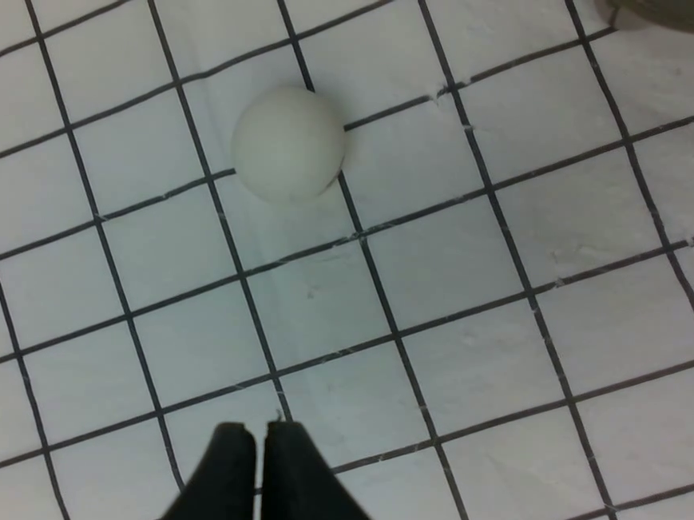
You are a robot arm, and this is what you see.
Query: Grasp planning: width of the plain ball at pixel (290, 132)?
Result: About 41 mm.
